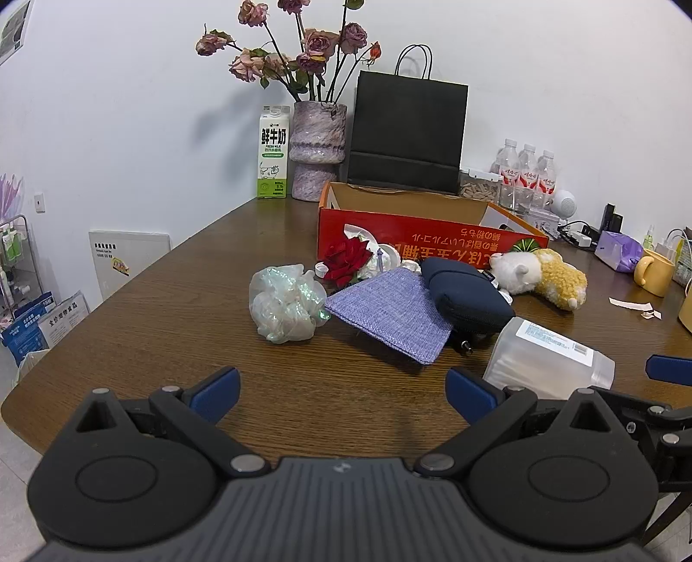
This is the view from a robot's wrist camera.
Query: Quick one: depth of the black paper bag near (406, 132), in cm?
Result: Around 67.1 cm.
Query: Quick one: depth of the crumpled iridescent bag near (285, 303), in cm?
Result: Around 24.1 cm.
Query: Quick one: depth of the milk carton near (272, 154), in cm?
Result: Around 73.1 cm.
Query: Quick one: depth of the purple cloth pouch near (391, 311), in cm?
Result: Around 27.2 cm.
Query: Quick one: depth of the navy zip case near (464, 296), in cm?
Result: Around 25.1 cm.
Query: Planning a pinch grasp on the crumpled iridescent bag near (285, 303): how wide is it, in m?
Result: The crumpled iridescent bag near (285, 303): about 0.061 m.
